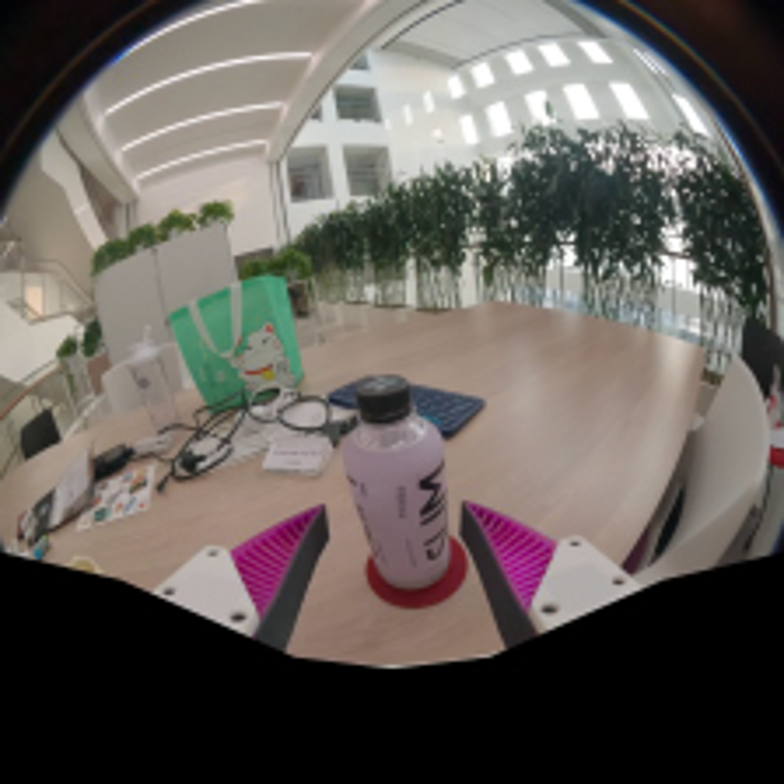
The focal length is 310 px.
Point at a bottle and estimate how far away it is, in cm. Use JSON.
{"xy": [397, 491], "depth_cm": 16.6}
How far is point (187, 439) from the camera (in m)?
0.509
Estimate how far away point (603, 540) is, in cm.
20.7
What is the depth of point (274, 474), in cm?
38.9
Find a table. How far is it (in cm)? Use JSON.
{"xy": [561, 386], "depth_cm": 50.7}
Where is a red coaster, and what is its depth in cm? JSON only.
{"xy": [421, 596], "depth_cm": 20.4}
